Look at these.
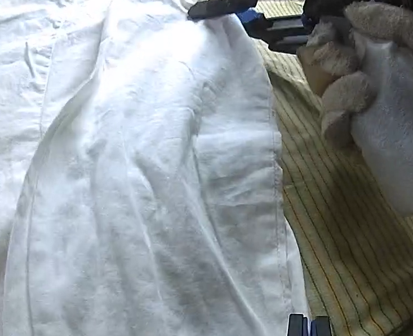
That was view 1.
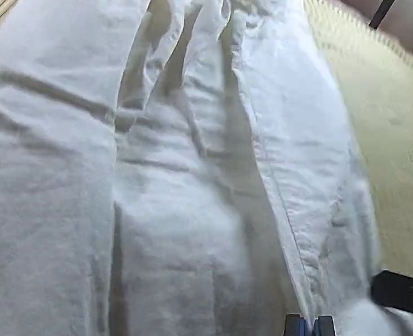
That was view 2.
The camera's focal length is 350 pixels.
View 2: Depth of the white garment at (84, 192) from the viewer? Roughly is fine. 5 inches
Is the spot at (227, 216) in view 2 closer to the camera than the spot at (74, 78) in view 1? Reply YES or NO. YES
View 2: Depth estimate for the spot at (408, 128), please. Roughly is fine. 13 inches
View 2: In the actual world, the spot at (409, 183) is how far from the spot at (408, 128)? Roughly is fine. 4 inches
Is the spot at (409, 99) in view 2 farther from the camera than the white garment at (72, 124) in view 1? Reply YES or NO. YES
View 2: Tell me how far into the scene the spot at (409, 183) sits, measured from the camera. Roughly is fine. 11 inches
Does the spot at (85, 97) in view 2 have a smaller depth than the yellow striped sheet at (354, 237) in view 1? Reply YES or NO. YES
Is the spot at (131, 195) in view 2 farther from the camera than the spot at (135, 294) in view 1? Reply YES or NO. YES
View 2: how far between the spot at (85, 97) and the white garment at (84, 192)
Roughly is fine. 2 inches
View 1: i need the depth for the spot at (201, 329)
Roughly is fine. 5 inches
